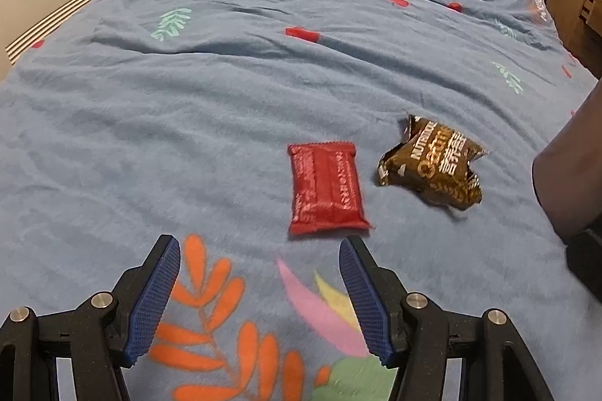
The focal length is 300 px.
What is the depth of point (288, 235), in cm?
19.2
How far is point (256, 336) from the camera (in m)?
0.15
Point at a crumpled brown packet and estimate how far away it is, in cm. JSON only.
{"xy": [432, 165], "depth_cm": 19.7}
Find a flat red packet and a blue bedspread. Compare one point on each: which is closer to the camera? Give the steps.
Flat red packet: at (327, 188), depth ≈ 20.3 cm
Blue bedspread: at (207, 87), depth ≈ 28.0 cm
Comparison: 20.3 < 28.0
Closer: flat red packet
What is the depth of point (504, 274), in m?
0.17
